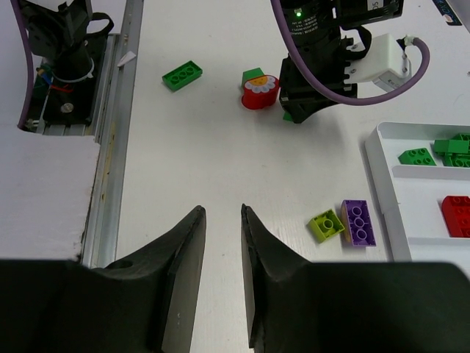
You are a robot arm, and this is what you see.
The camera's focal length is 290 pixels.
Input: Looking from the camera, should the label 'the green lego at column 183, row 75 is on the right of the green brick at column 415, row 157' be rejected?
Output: yes
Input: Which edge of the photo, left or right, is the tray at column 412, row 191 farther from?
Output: left
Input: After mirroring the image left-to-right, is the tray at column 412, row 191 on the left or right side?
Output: left
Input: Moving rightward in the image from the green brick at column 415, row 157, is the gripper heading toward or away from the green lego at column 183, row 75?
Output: away from
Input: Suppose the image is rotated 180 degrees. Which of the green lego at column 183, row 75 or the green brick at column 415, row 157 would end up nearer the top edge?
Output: the green brick
